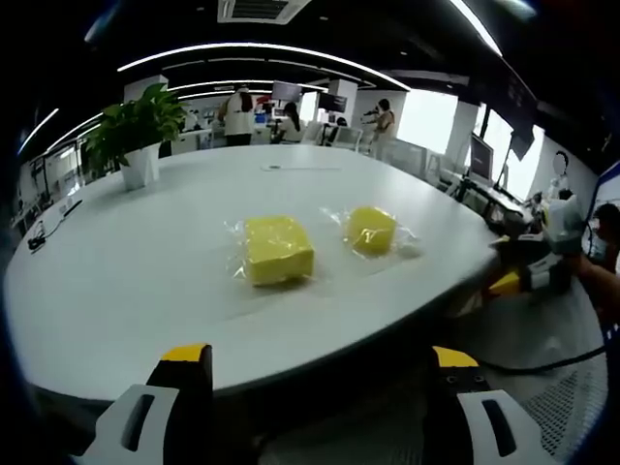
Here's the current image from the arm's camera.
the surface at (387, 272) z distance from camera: 11 in
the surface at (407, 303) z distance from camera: 9 in
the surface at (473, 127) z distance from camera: 113 in
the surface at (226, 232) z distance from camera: 12 in
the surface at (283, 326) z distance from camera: 7 in
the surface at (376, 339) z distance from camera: 8 in
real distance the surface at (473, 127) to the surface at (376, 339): 199 in
